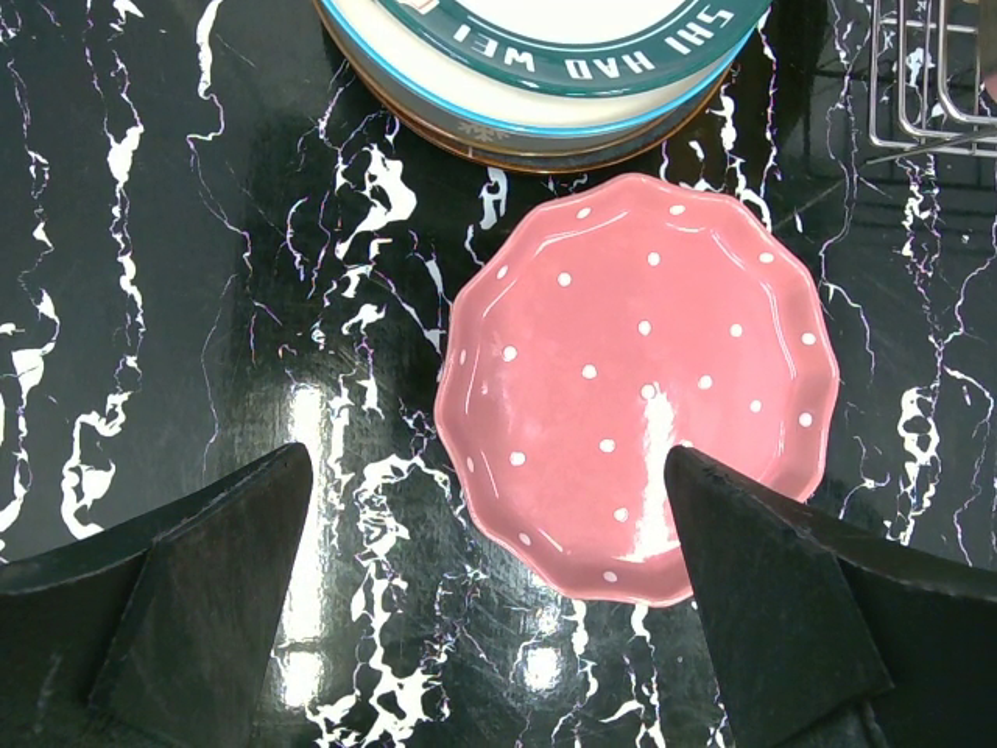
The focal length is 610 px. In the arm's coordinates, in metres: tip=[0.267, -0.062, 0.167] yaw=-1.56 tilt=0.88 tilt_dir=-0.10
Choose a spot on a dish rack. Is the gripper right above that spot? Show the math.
Dish rack: pixel (929, 97)
Going straight down, the gripper lands at: (460, 426)
Error right in the picture: about 0.263 m
Error up in the picture: about 0.183 m
Picture right, in the arm's axes = (cos(yaw), sin(yaw)) = (cos(-1.56), sin(-1.56)) = (0.011, -1.000)
Picture up, in the arm's axes = (-sin(yaw), cos(yaw)) = (1.000, 0.011)
Move = error right * picture right + error up * picture up = 0.263 * (0.011, -1.000) + 0.183 * (1.000, 0.011) = (0.186, -0.261) m
Goal = tip + move = (0.267, -0.062) + (0.186, -0.261) = (0.453, -0.323) m
Length of the move = sqrt(0.186^2 + (-0.261)^2) = 0.320 m
Lined up (within 0.02 m)? 0.320 >= 0.02, so no
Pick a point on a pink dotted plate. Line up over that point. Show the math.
Pink dotted plate: pixel (639, 323)
Going straight down, the gripper lands at: (460, 426)
Error right in the picture: about 0.086 m
Error up in the picture: about 0.049 m
Picture right, in the arm's axes = (cos(yaw), sin(yaw)) = (cos(-1.56), sin(-1.56)) = (0.011, -1.000)
Picture up, in the arm's axes = (-sin(yaw), cos(yaw)) = (1.000, 0.011)
Move = error right * picture right + error up * picture up = 0.086 * (0.011, -1.000) + 0.049 * (1.000, 0.011) = (0.050, -0.085) m
Goal = tip + move = (0.267, -0.062) + (0.050, -0.085) = (0.317, -0.147) m
Length of the move = sqrt(0.050^2 + (-0.085)^2) = 0.099 m
Lined up before the move (within 0.02 m)? 0.099 >= 0.02, so no
